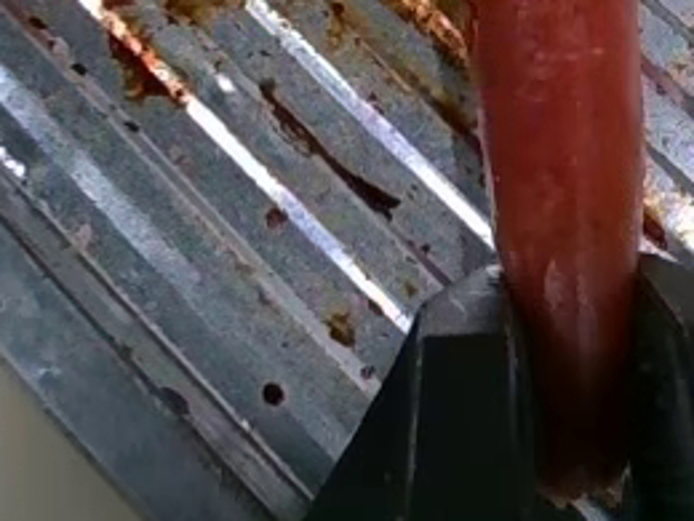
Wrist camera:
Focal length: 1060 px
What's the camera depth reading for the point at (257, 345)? about 0.121 m
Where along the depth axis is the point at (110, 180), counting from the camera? about 0.127 m
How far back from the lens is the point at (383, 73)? about 0.126 m
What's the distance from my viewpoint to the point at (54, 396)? about 0.122 m
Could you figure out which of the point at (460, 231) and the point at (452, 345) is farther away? the point at (460, 231)
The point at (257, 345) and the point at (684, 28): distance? about 0.063 m
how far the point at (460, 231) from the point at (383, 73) about 0.021 m
